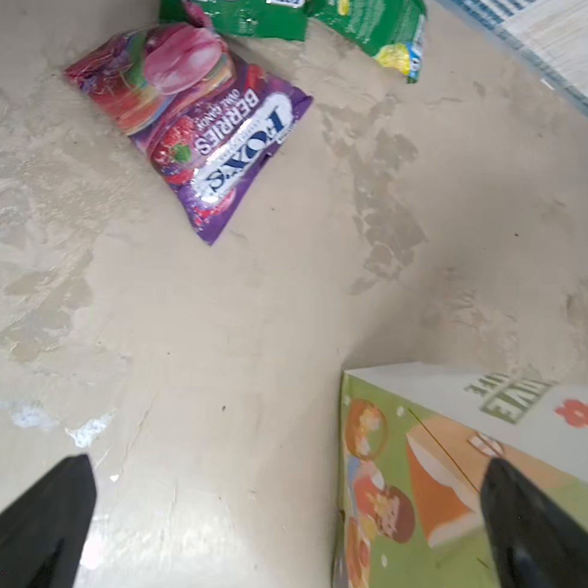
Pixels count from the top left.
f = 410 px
Would a line sliding down from the top of the photo reach the purple packet @ (205,111) before the green packet @ (365,0)? no
Which side of the purple packet @ (205,111), right or left from the camera's view, can a gripper come in from sideways with no risk of bumping the green packet @ (365,0)? left
If a line-scan sensor read this frame column by column starting from the right edge, which would it capture first, the purple packet @ (205,111) or the green packet @ (365,0)? the green packet
